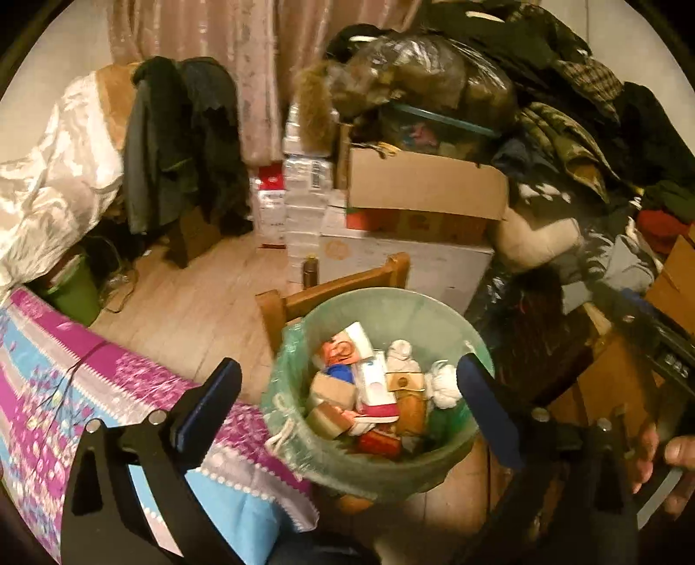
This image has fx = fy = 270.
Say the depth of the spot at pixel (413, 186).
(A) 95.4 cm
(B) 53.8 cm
(B)
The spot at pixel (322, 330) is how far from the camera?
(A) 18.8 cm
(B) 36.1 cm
(B)
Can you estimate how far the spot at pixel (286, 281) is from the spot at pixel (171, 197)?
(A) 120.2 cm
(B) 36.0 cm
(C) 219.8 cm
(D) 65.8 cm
(D)
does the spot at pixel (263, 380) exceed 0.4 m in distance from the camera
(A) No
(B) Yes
(B)
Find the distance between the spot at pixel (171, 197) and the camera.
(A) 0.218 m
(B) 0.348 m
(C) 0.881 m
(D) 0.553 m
(C)
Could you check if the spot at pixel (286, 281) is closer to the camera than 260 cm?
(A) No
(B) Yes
(B)
